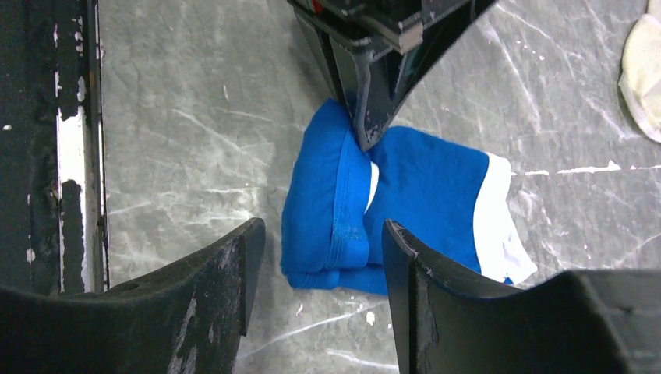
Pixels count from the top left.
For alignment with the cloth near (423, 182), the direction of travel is right.
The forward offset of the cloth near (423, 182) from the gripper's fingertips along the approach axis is 5.2 centimeters.
